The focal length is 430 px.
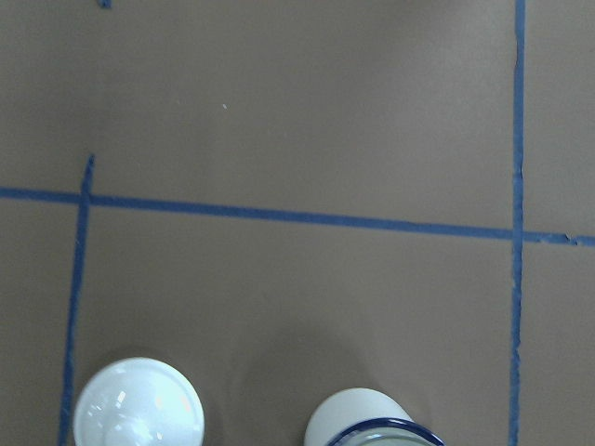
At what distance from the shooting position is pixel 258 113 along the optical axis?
1.322ft

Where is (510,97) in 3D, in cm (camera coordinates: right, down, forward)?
(20.5, -12.3, 41.3)

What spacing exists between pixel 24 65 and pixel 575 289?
555mm

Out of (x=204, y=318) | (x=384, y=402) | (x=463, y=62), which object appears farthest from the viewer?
(x=463, y=62)

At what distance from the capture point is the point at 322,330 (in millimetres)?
391

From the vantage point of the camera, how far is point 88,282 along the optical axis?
38.6 cm

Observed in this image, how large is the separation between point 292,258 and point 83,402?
0.700 ft

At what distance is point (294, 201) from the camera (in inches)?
15.68

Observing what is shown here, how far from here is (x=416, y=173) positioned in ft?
1.33

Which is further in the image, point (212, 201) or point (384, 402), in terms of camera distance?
point (212, 201)

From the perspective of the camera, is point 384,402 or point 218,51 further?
point 218,51

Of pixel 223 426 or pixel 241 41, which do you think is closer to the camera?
pixel 223 426

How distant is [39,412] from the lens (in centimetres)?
37.7

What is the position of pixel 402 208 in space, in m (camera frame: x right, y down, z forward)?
(0.097, -0.015, 0.402)

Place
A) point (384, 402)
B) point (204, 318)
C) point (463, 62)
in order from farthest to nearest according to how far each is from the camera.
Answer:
point (463, 62) > point (204, 318) > point (384, 402)

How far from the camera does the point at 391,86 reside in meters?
0.41

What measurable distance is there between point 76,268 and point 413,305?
1.004 ft

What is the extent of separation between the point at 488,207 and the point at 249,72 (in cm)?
25.8

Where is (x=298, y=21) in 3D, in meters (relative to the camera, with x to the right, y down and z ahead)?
(0.001, -0.193, 0.410)

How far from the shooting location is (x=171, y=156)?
39.7cm

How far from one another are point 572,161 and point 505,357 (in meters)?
0.20

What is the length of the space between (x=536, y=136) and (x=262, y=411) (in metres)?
0.36

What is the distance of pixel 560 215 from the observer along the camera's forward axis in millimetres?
408
